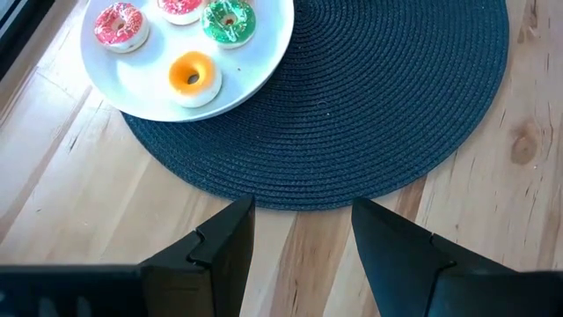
Measured against the claw, the white plate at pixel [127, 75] lies left.
Aligning the TCP with the yellow donut at pixel [196, 92] requires a shift to the left.
Your fingertips get to the green donut at pixel [230, 18] if you move the hand 6 centimetres to the left, 9 centimetres up and 19 centimetres forward.
Along where the gripper points, the separation between its tips and the white plate is 18 centimetres.
For the fingertips to be even with the yellow donut at pixel [196, 92], the arm must advance 15 centimetres.
